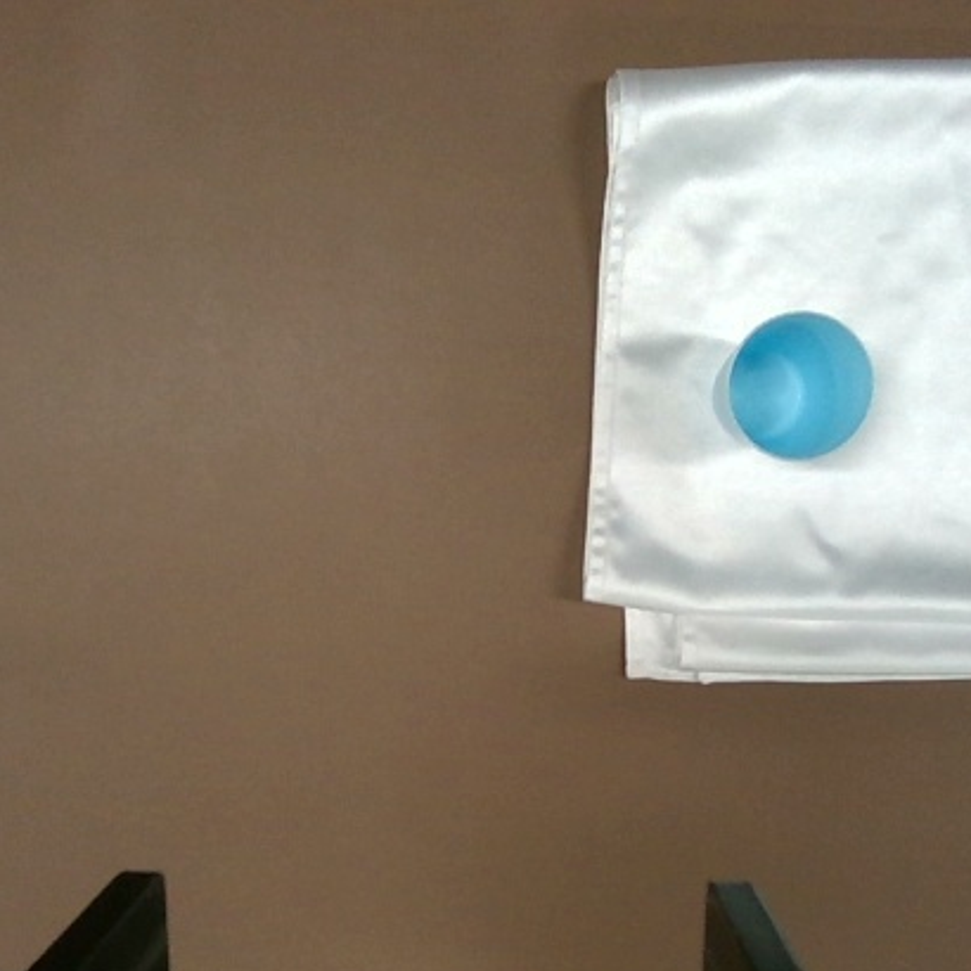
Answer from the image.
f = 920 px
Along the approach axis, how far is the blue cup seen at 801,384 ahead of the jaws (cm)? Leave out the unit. 34.1
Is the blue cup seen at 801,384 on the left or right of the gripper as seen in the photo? right
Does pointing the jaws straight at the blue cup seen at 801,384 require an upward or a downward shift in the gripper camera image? up
